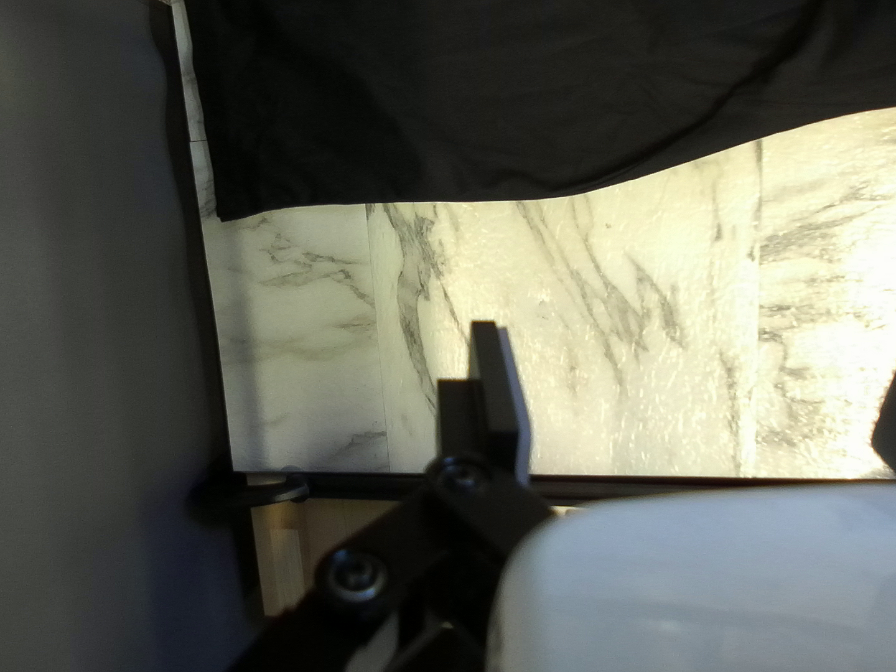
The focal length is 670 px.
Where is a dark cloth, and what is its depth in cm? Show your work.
Location: (382, 101)
Edge pixels: (204, 109), (868, 109)
Apparent size = 868 − 204 = 664 px
Real size ≈ 51.3 cm
Depth = focal length × real size ÷ apparent size = 670 × 51.3 ÷ 664 = 51.8 cm
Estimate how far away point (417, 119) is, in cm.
54.3
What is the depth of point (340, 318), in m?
0.595
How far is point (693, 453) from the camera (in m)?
0.550
